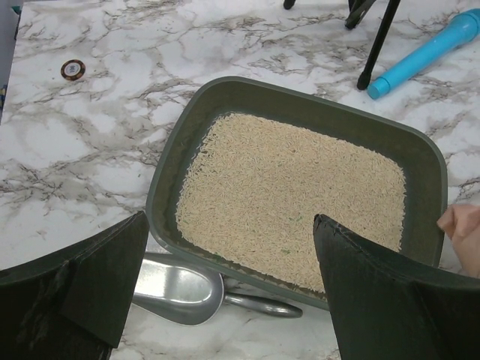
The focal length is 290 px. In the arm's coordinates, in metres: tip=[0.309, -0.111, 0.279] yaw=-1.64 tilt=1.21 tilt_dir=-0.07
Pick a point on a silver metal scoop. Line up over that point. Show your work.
Silver metal scoop: pixel (182, 292)
Spot straight below the gripper: (234, 260)
Error right in the image ~ -0.067 m
Error up in the image ~ -0.041 m
Image right, in the arm's axes = (cos(yaw), sin(yaw)) = (cos(-1.64), sin(-1.64)) = (-0.069, -0.998)
Image up, in the arm's axes = (-sin(yaw), cos(yaw)) = (0.998, -0.069)
Move = error right * image right + error up * image up = -0.067 * (-0.069, -0.998) + (-0.041) * (0.998, -0.069) = (-0.036, 0.070) m
Goal = tip + move = (0.309, -0.111) + (-0.036, 0.070) = (0.273, -0.041) m
Length of the move = sqrt((-0.036)**2 + 0.070**2) = 0.079 m
Already lined up (within 0.02 m)? 0.079 >= 0.02, so no
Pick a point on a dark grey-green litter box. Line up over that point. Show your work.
Dark grey-green litter box: pixel (226, 95)
Spot straight below the gripper: (234, 260)
Error right in the image ~ -0.013 m
Error up in the image ~ 0.233 m
Image right, in the arm's axes = (cos(yaw), sin(yaw)) = (cos(-1.64), sin(-1.64)) = (-0.069, -0.998)
Image up, in the arm's axes = (-sin(yaw), cos(yaw)) = (0.998, -0.069)
Move = error right * image right + error up * image up = -0.013 * (-0.069, -0.998) + 0.233 * (0.998, -0.069) = (0.233, -0.003) m
Goal = tip + move = (0.309, -0.111) + (0.233, -0.003) = (0.542, -0.114) m
Length of the move = sqrt(0.233**2 + (-0.003)**2) = 0.233 m
Already lined up (within 0.02 m)? 0.233 >= 0.02, so no
